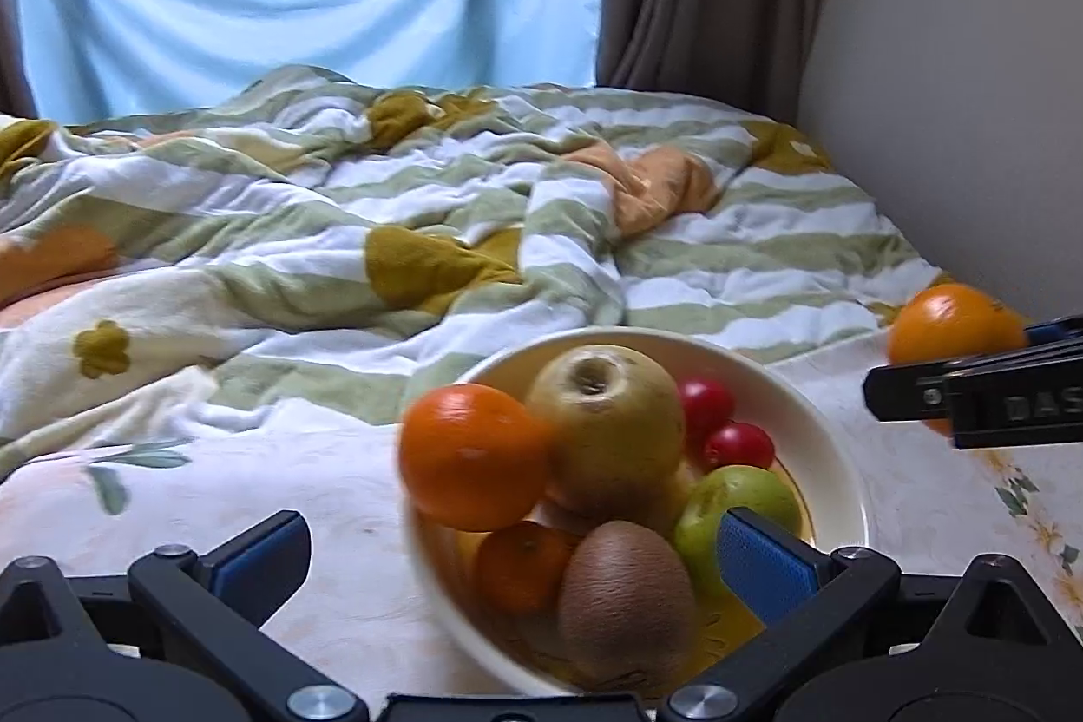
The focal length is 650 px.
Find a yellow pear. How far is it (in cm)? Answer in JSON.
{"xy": [608, 428], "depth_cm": 24.4}
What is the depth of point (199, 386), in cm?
57.7
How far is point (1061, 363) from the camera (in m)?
0.113
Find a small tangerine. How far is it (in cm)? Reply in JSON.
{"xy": [521, 567], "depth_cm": 22.6}
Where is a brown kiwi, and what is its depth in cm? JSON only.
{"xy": [626, 601], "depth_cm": 20.2}
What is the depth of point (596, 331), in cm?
32.1
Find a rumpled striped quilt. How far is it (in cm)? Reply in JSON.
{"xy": [305, 250], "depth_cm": 67.1}
